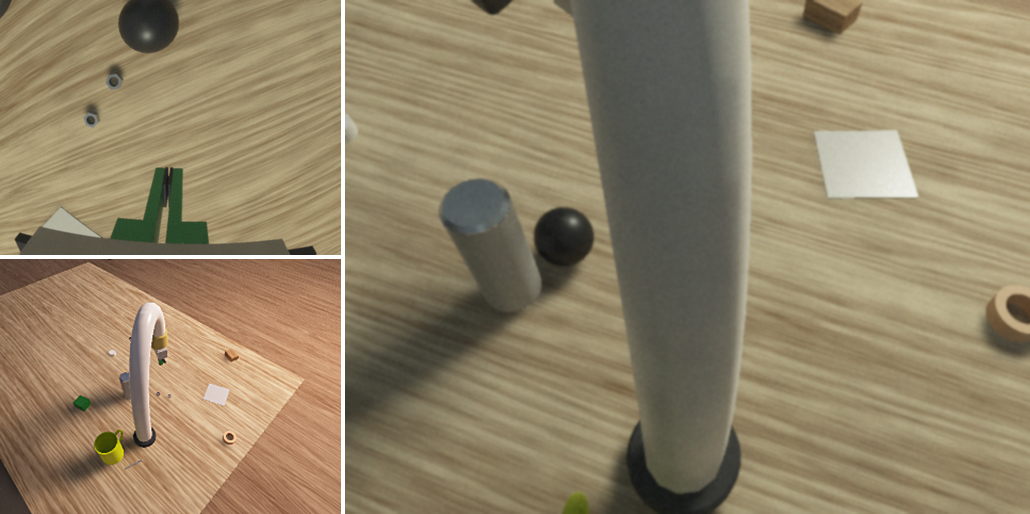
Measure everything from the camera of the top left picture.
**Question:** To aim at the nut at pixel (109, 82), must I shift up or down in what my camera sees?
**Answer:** up

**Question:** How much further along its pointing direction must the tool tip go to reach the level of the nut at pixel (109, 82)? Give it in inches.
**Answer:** 4.6in

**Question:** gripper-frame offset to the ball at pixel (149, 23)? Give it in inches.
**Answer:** 0.8in left, 4.0in up, 2.5in forward

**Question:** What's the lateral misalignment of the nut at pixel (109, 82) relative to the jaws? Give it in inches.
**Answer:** 2.8in left

